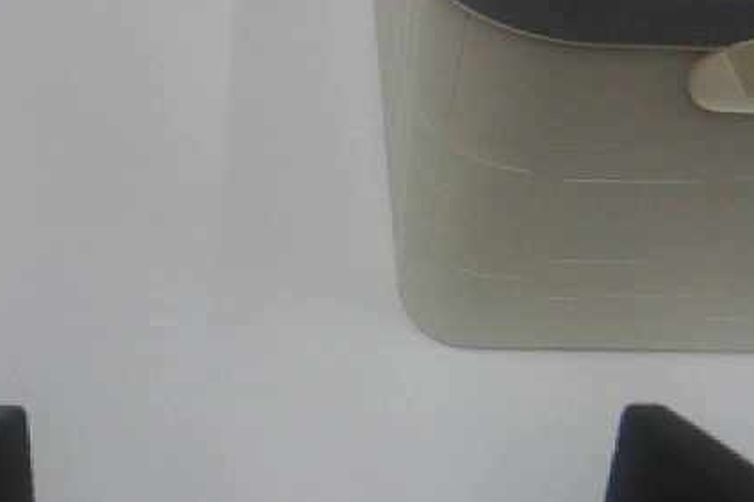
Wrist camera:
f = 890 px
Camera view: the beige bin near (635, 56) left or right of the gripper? Right.
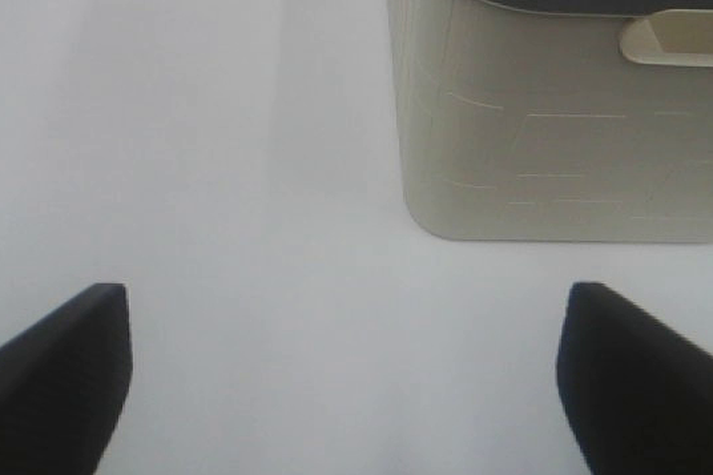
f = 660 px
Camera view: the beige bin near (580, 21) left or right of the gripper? Right.
